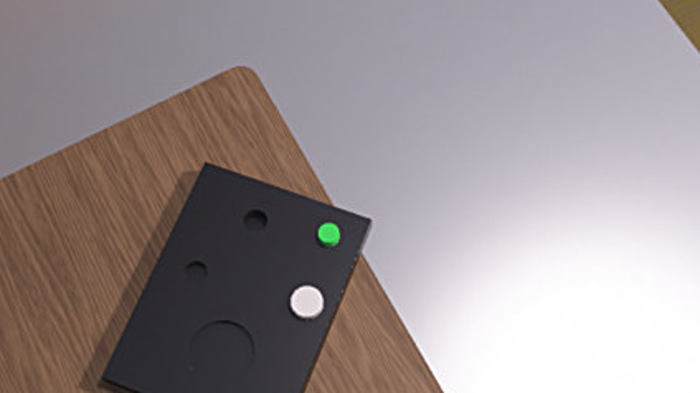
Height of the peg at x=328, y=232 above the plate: 0.008 m
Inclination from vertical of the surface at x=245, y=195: 90°
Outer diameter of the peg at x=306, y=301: 0.021 m
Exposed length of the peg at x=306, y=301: 0.006 m
